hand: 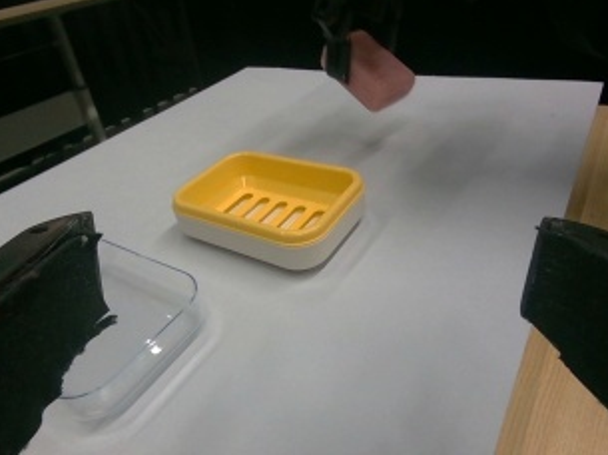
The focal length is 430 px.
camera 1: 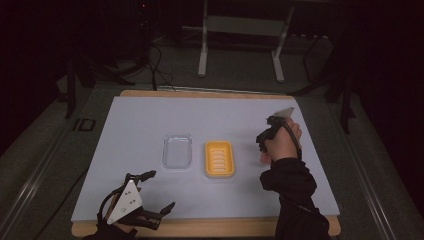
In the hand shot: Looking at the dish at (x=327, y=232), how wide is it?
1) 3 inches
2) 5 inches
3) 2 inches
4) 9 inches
2
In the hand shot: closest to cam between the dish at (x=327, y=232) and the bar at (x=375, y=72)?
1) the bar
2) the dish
2
